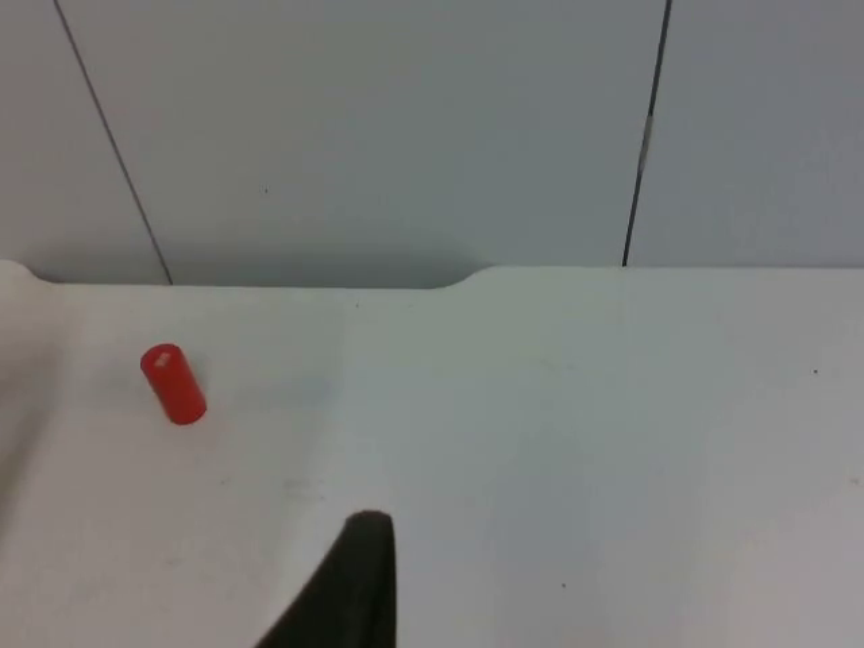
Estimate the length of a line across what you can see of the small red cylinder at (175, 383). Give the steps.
Real size ≈ 2.8 cm
Opposite edges: (155, 393), (192, 375)
Apparent size = √((192 - 155)² + (393 - 375)²) = 41 px
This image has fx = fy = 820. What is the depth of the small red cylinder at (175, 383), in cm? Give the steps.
Depth = focal length · real size / apparent size = 820 · 2.8 / 41 = 56.0 cm
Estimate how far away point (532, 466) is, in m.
0.569
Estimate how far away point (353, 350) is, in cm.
65.6
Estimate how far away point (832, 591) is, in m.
0.496
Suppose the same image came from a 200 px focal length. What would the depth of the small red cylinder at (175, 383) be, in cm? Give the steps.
Depth = focal length · real size / apparent size = 200 · 2.8 / 41 = 13.7 cm
